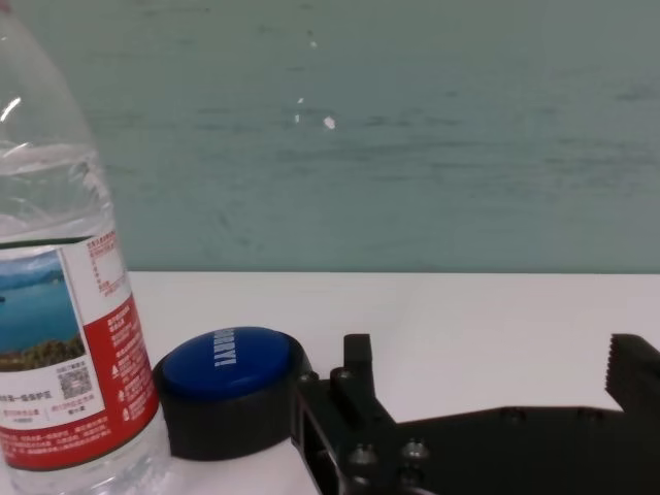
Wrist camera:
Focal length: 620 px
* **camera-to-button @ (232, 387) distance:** 28.9 centimeters
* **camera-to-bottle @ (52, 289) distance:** 22.0 centimeters
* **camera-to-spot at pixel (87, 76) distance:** 52.8 centimeters
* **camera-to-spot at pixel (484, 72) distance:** 44.2 centimeters
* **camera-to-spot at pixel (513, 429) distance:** 11.4 centimeters
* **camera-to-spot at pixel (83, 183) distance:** 22.9 centimeters
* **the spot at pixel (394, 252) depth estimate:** 50.6 centimeters
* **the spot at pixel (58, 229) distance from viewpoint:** 22.0 centimeters
